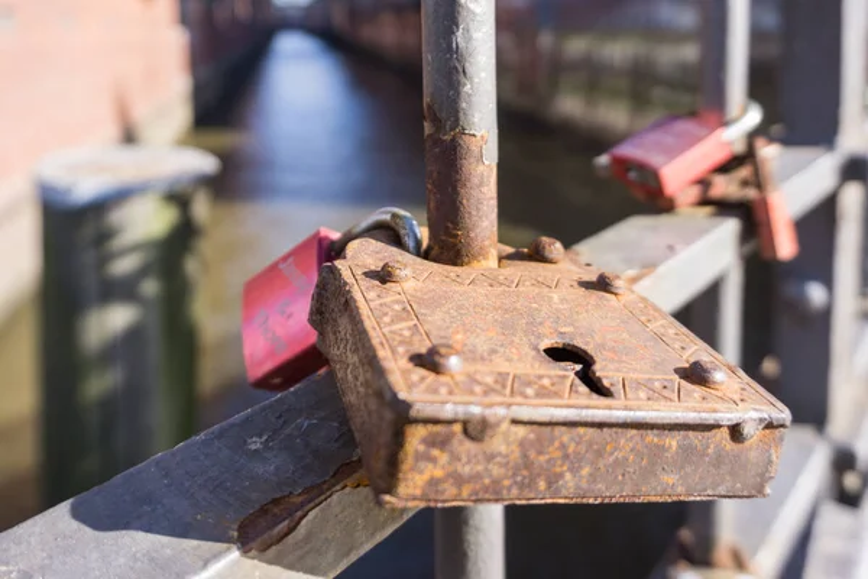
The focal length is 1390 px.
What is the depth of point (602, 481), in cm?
30.6
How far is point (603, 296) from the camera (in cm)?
35.7
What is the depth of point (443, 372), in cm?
29.9
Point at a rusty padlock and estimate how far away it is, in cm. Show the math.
Position in the image: (531, 387)
Opposite edges: (314, 326), (779, 443)
Size in pixels = √((779 - 314)² + (443 - 326)²) = 479 px
Actual size ≈ 10.7 cm
Distance = focal length × actual size / size in pixels = 1390 × 10.7 / 479 = 31.1 cm
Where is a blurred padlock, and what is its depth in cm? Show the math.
Position in the image: (292, 301)
Opposite edges: (248, 379), (384, 207)
Size in pixels = √((384 - 248)² + (379 - 207)²) = 219 px
Actual size ≈ 6.1 cm
Distance = focal length × actual size / size in pixels = 1390 × 6.1 / 219 = 38.7 cm
